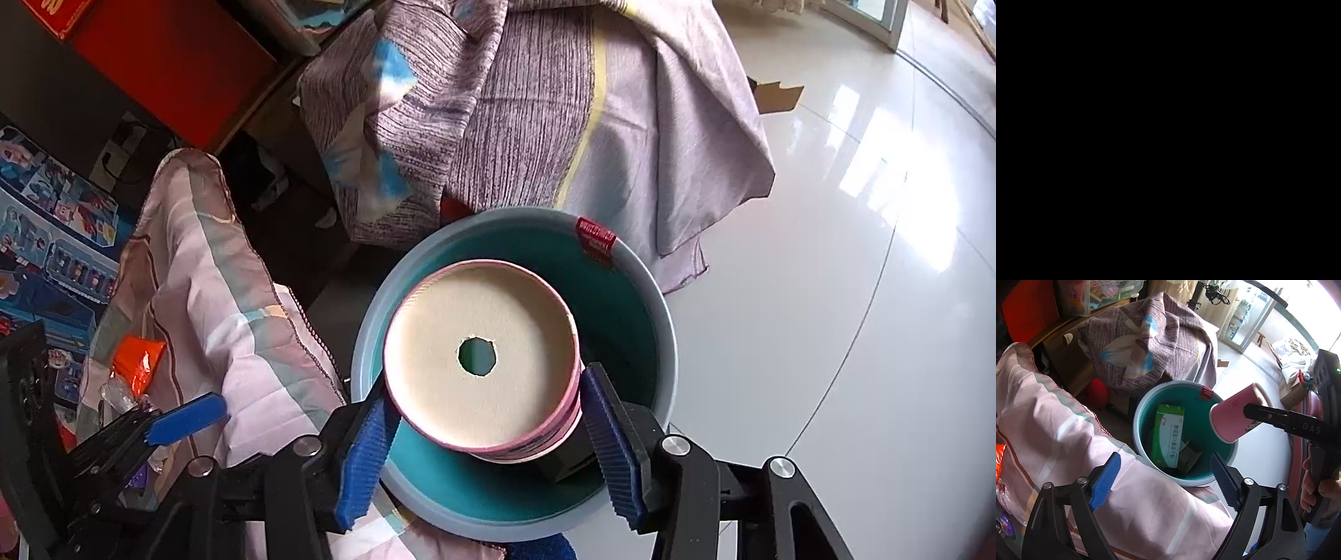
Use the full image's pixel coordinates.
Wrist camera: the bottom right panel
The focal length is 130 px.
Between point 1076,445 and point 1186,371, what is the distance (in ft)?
1.00

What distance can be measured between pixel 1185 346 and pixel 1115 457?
320mm

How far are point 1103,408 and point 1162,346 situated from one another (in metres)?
0.54

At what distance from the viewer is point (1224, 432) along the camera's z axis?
0.18 metres

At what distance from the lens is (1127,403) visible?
70.4 cm

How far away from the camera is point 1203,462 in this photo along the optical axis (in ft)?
1.20

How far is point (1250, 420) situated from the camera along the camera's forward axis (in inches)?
5.84

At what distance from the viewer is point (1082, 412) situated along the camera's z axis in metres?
0.17

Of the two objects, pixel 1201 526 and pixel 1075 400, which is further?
pixel 1075 400

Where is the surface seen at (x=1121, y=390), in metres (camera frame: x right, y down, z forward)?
(-0.097, -0.065, 0.282)

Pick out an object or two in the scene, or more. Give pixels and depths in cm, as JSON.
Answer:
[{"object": "teal bin", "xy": [1147, 401], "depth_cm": 26.8}, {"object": "pink checked cloth", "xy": [1061, 431], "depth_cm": 13.2}, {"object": "cup", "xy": [1235, 417], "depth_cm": 16.1}]

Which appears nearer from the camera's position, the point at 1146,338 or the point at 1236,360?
the point at 1146,338

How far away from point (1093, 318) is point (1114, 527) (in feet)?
1.44

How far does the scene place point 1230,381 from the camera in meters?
1.00

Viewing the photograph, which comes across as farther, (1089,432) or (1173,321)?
(1173,321)

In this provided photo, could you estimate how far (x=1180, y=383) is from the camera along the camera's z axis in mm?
299

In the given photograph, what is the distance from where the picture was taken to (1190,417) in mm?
393

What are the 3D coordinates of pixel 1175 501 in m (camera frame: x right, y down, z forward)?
(0.014, 0.103, 0.143)
